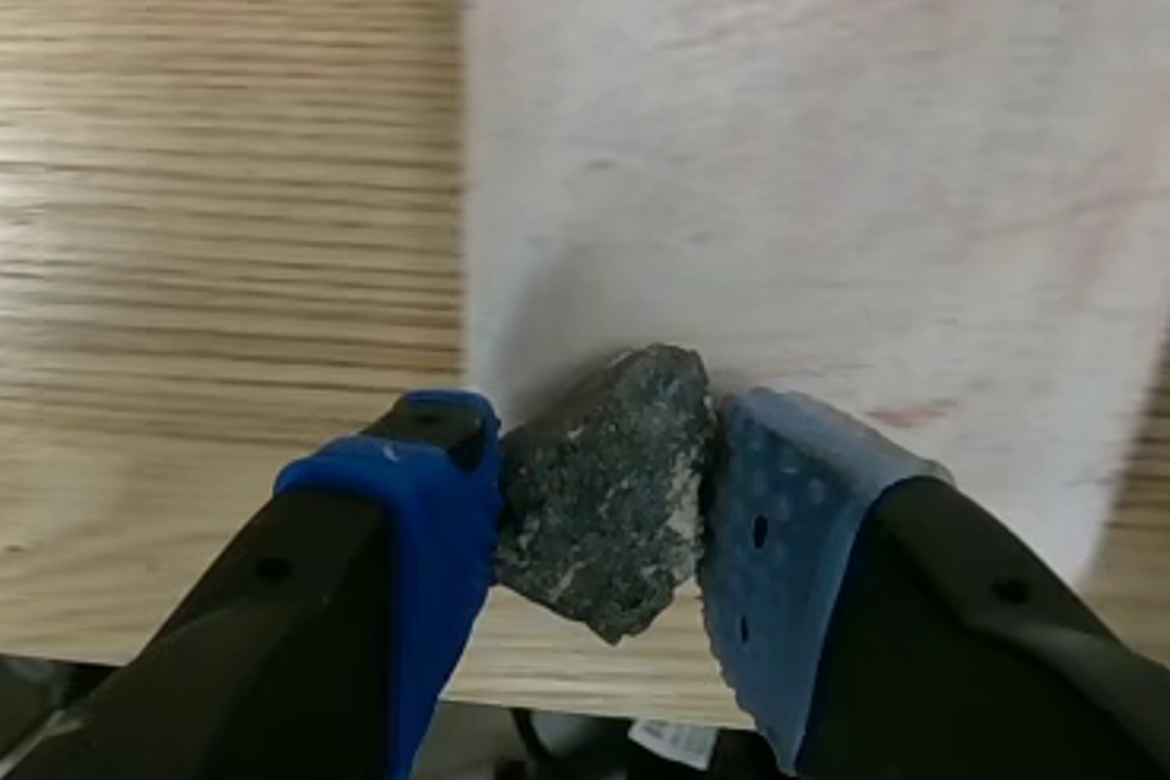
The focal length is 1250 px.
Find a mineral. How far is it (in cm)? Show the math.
Location: (607, 477)
Opposite edges: (504, 477), (696, 501)
Apparent size = sqrt((696 - 504)**2 + (501 - 477)**2) = 193 px
True size ~ 2.2 cm
Distance from the camera = focal length * true size / apparent size = 1250 * 2.2 / 193 = 14.2 cm
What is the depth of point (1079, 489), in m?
0.123
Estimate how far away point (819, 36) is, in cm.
10.3
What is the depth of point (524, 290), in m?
0.119
